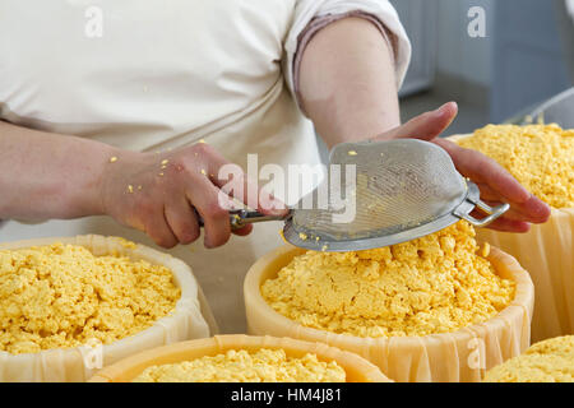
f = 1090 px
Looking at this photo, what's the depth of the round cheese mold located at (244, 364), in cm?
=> About 89.2 centimetres.
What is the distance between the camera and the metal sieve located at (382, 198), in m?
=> About 1.014 metres.
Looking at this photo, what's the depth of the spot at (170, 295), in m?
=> About 1.056 metres.
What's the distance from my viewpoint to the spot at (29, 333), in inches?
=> About 38.9 inches.
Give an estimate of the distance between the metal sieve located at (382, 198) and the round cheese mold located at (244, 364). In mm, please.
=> About 221 millimetres.
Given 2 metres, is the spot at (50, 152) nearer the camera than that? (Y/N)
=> Y.
